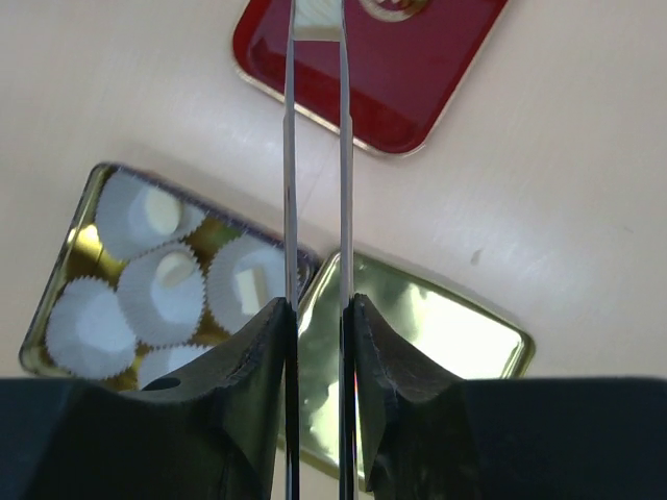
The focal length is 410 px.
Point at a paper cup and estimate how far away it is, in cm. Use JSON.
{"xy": [91, 341], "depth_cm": 32.4}
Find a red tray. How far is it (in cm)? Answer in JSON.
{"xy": [409, 63], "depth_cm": 31.3}
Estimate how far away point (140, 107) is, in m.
0.335
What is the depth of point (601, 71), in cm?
30.3
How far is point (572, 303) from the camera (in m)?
0.316
